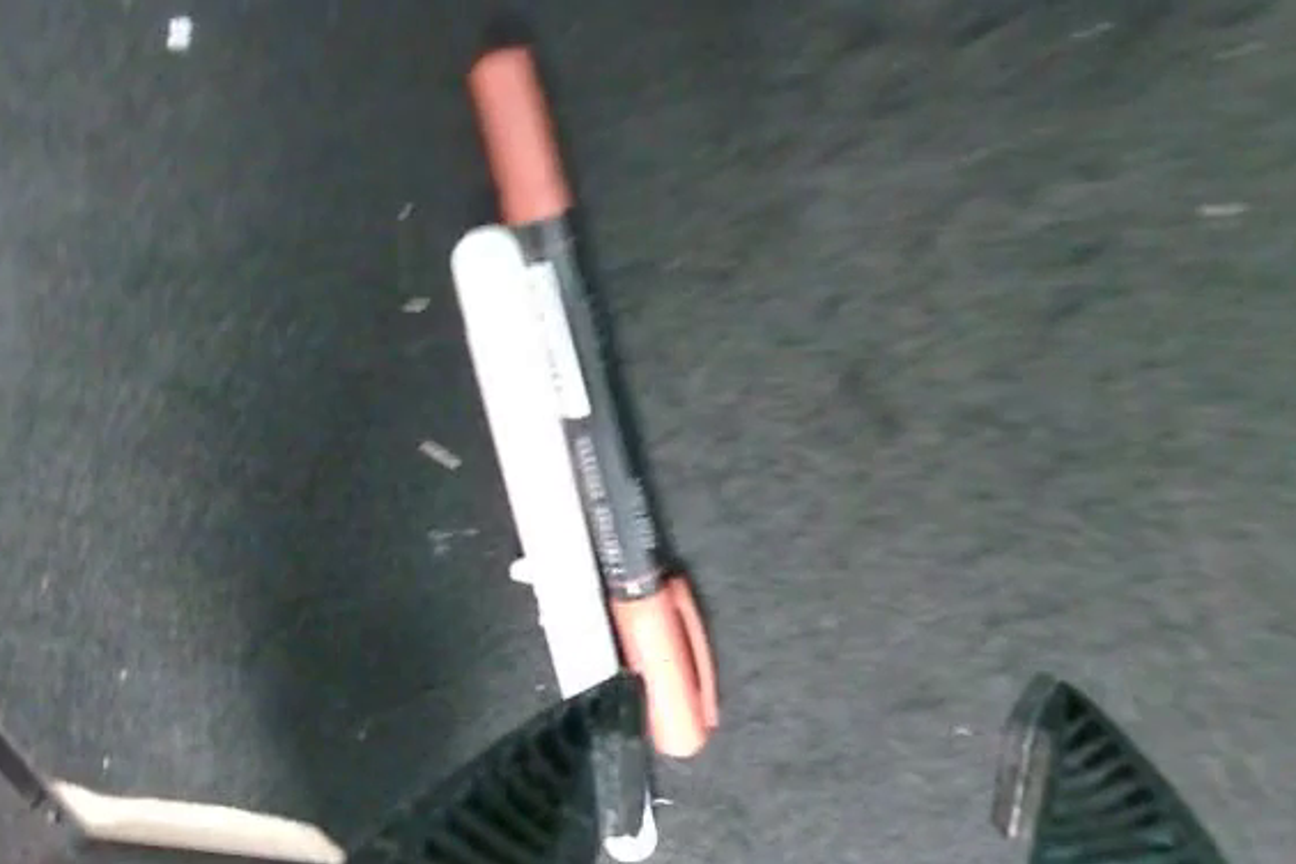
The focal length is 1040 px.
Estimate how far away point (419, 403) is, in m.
0.210
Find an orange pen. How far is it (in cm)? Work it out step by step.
Location: (653, 607)
Endpoints: (485, 52), (697, 752)
Apparent size = √((697 - 485)² + (752 - 52)²) = 731 px
Physical size ≈ 15.1 cm
Distance = focal length · physical size / apparent size = 1040 · 15.1 / 731 = 21.5 cm
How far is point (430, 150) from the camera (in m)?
0.191
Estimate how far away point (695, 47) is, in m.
0.185
